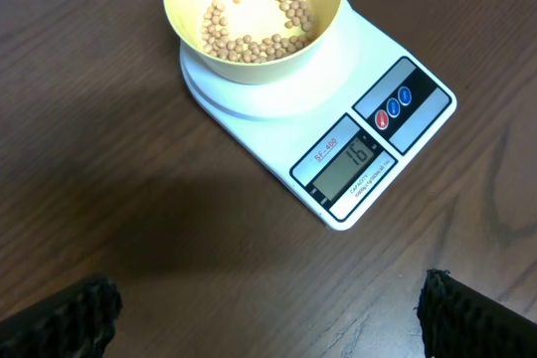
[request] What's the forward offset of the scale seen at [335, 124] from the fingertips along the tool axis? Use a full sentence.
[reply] The forward offset of the scale seen at [335, 124] from the gripper's fingertips along the gripper's pointing direction is 173 millimetres.
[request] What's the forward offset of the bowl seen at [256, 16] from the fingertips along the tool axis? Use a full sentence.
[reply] The forward offset of the bowl seen at [256, 16] from the gripper's fingertips along the gripper's pointing direction is 212 millimetres.
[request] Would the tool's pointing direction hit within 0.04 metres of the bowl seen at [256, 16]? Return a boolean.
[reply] false
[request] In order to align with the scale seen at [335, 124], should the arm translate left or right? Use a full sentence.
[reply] Relative to the end effector, the scale seen at [335, 124] falls on the right.
